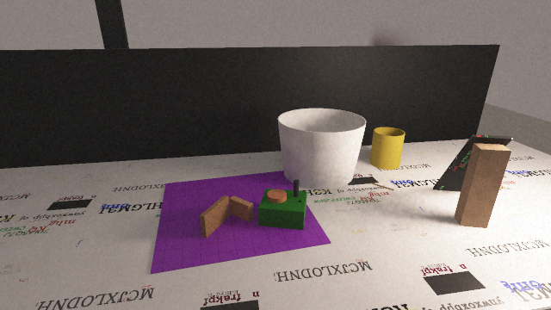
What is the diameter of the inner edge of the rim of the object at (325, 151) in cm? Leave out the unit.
22.1
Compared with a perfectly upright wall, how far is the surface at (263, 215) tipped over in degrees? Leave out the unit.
0
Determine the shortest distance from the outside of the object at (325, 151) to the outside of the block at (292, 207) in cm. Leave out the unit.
8.6
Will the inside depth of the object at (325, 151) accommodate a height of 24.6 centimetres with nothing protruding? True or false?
false
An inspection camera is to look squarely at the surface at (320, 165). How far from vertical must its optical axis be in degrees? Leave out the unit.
83
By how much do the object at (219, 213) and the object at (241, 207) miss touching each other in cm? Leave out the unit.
0.6
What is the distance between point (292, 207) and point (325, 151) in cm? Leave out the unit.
17.0
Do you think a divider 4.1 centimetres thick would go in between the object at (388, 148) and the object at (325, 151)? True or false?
true
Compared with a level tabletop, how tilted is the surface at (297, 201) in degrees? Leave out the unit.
1
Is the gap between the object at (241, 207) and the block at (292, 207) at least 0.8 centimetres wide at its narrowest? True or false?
true
